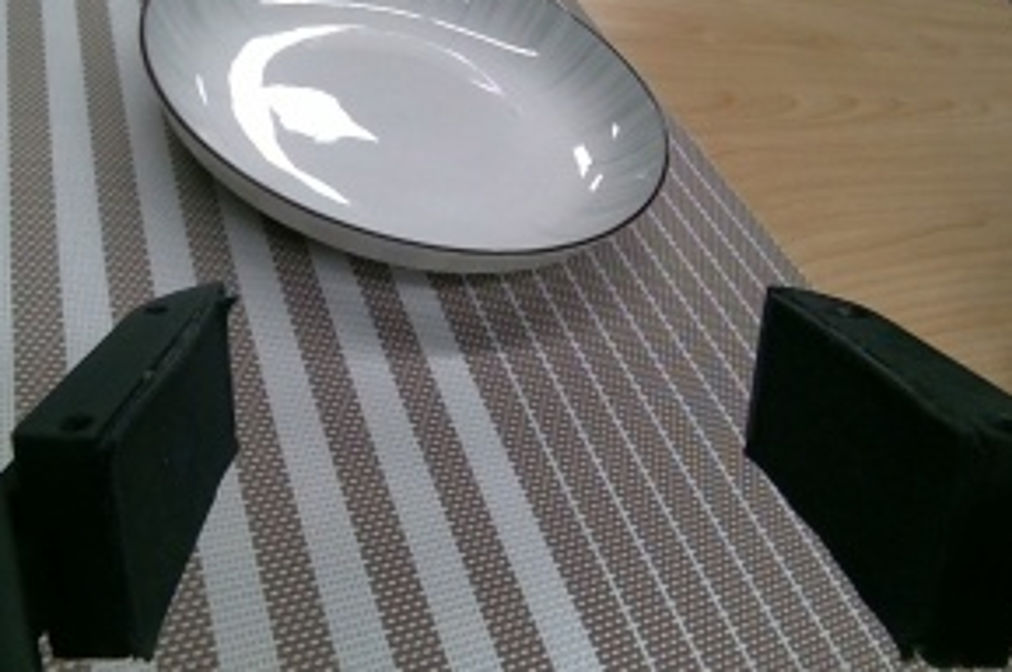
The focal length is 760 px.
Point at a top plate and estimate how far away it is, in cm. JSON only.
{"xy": [397, 99], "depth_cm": 28.9}
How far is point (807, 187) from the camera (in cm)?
33.4
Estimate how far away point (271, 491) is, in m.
0.174
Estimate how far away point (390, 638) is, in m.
0.160
